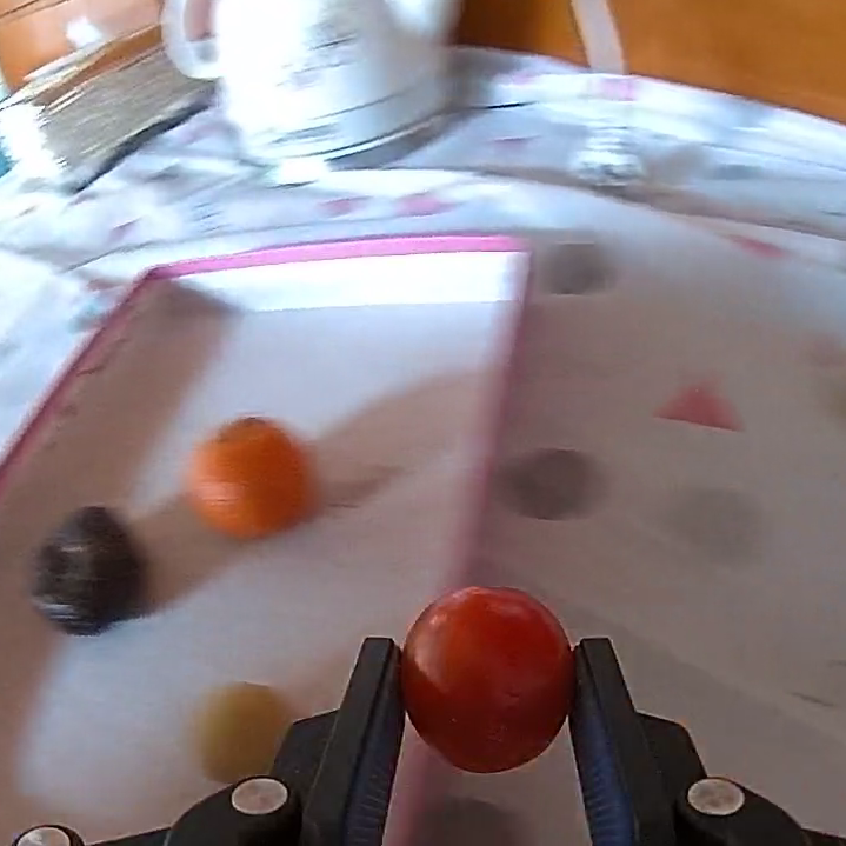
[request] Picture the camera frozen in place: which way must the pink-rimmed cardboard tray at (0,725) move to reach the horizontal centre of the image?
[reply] Right
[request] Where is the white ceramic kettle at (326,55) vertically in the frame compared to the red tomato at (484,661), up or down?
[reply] Up
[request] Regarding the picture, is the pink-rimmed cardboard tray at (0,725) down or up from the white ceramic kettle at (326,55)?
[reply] Down
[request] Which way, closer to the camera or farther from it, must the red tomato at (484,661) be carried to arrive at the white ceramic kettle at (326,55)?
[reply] Farther
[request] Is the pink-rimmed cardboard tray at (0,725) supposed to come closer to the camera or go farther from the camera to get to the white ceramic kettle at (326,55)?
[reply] Farther
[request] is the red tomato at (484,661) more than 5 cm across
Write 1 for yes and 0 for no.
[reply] 0
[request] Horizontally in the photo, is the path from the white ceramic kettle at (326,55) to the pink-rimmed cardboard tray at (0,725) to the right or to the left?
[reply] Left
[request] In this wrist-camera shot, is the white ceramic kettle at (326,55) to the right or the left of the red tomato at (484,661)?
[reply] Left
